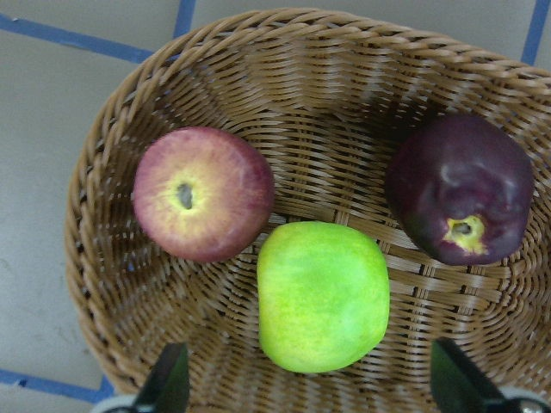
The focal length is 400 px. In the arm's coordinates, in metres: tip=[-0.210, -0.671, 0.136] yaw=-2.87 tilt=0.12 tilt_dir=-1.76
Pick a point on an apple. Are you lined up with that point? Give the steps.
Apple: pixel (203, 201)
Spot straight below the gripper: (298, 323)
Error right in the picture ≈ -0.044 m
Error up in the picture ≈ 0.062 m
Picture right, in the arm's axes = (cos(yaw), sin(yaw)) = (cos(-2.87), sin(-2.87)) = (-0.963, -0.268)
Picture up, in the arm's axes = (-sin(yaw), cos(yaw)) = (0.268, -0.963)
Move = error right × picture right + error up × picture up = -0.044 × (-0.963, -0.268) + 0.062 × (0.268, -0.963) = (0.059, -0.048) m
Target = tip + move = (-0.210, -0.671) + (0.059, -0.048) = (-0.151, -0.719) m
Length of the move = √(0.059² + (-0.048)²) = 0.076 m
Lined up (within 0.02 m)? 0.076 ≥ 0.02, so no
